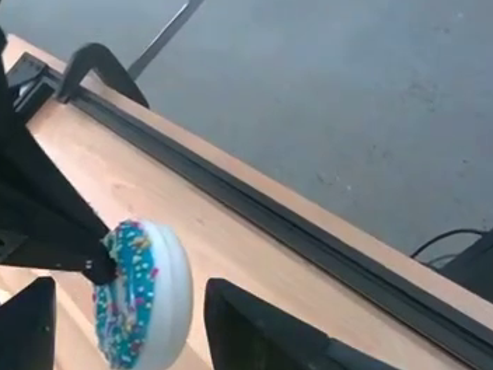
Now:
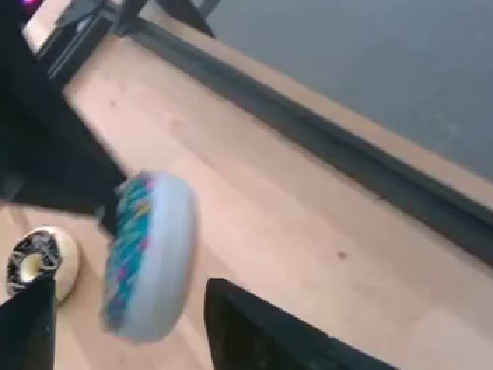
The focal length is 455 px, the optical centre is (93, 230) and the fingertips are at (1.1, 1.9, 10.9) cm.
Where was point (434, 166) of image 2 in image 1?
[343, 230]
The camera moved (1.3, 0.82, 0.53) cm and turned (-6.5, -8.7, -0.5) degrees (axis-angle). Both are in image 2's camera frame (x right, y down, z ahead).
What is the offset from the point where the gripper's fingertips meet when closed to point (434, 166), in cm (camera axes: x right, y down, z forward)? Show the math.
In image 1: (343, 230)
Lens distortion: small, but there's too little parallax to triangulate reliably
Estimated depth ≈ 25.8 cm
Right of the camera ≈ 19.6 cm
Down from the camera ≈ -3.7 cm
From the fingertips = (right, down, depth) − fingertips = (19.6, -3.7, 25.8) − (1.1, 1.9, 10.9) = (18.5, -5.6, 14.9) cm
If I closed now, would that point be between the fingertips? no
